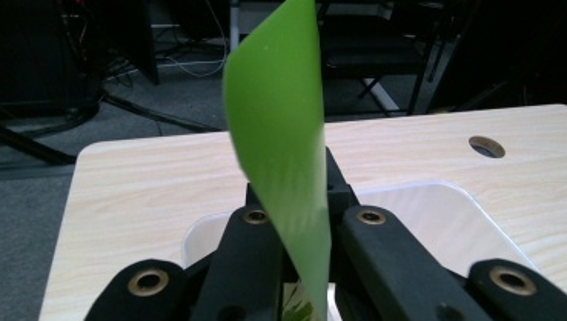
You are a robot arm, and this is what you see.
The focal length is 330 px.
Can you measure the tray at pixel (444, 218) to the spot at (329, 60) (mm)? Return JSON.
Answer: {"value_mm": 900}
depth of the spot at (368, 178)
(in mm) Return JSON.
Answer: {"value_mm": 416}
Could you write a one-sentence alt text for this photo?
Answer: A black gripper holds a curved green sheet upright above a pale container on a light wood-grain table.
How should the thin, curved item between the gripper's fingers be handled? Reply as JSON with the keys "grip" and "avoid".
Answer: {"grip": "gentle, just firm enough to stop it slipping", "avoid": "squeezing hard or creasing the thin sheet"}
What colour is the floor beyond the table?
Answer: Dark grey
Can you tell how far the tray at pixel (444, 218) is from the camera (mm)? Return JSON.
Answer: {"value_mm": 297}
